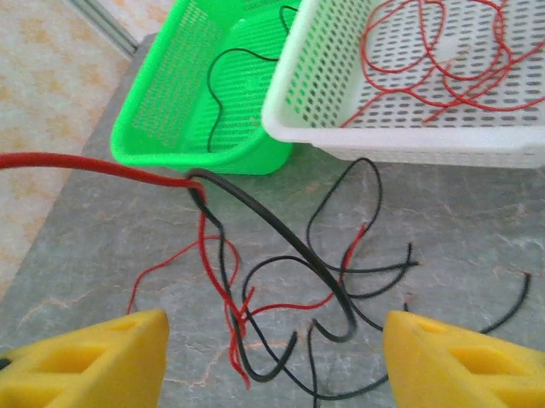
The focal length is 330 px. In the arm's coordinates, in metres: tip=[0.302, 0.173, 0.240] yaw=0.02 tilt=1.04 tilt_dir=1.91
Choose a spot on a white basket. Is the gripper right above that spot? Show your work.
White basket: pixel (318, 85)
Going straight down, the gripper lands at: (409, 361)
Offset right in the picture ≈ -0.033 m
Offset up in the picture ≈ 0.267 m
Picture right, in the arm's axes = (cos(yaw), sin(yaw)) = (cos(0.02), sin(0.02)) = (1.000, 0.020)
Picture up, in the arm's axes = (-sin(yaw), cos(yaw)) = (-0.020, 1.000)
Move = offset right · picture right + offset up · picture up = -0.033 · (1.000, 0.020) + 0.267 · (-0.020, 1.000) = (-0.038, 0.266) m
Goal = tip + move = (0.302, 0.173) + (-0.038, 0.266) = (0.264, 0.439) m
Length of the move = √((-0.038)² + 0.266²) = 0.269 m
Lined up (within 0.02 m)? 0.269 ≥ 0.02, so no
